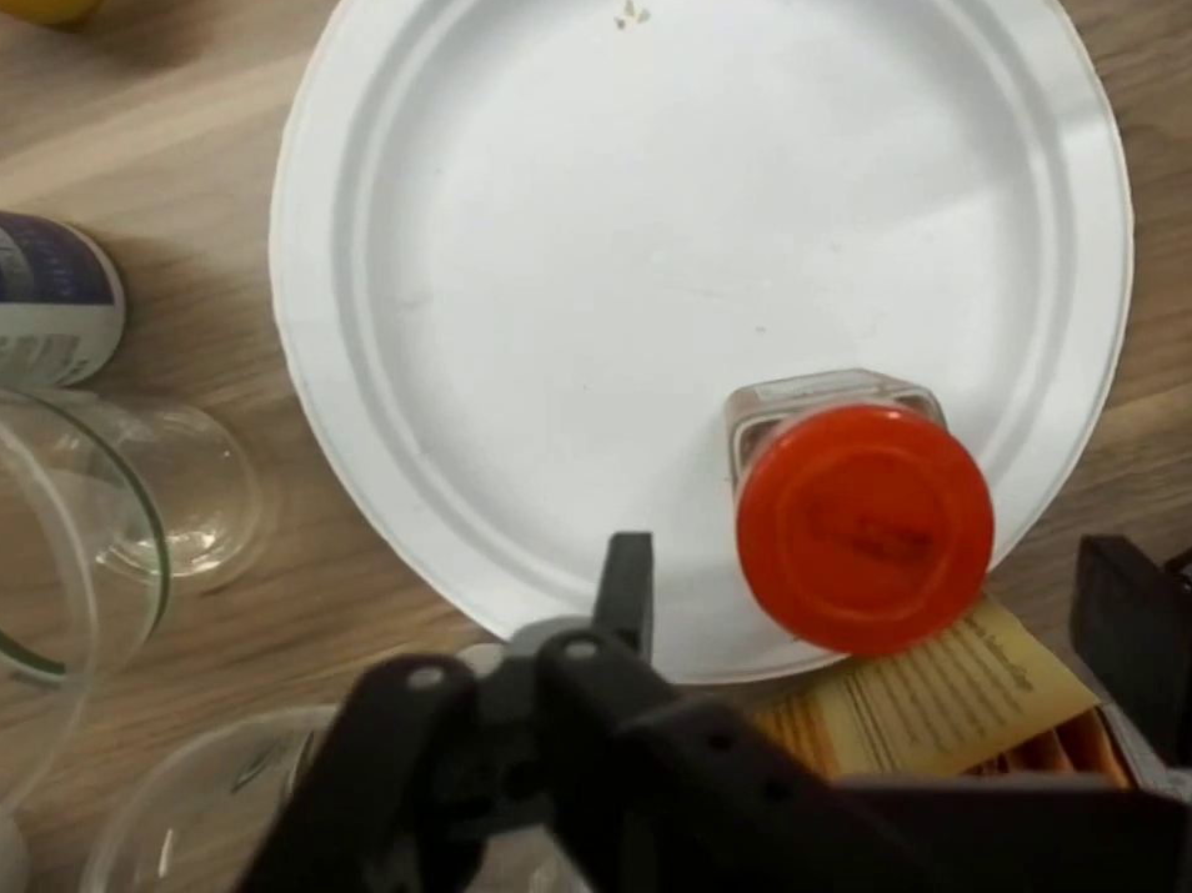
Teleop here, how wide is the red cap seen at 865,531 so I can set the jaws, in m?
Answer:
roughly 0.043 meters
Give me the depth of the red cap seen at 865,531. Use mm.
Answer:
roughly 153 millimeters
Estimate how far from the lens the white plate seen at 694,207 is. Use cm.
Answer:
roughly 25.1 centimeters
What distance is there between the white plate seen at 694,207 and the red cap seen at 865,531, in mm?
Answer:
roughly 130 millimeters
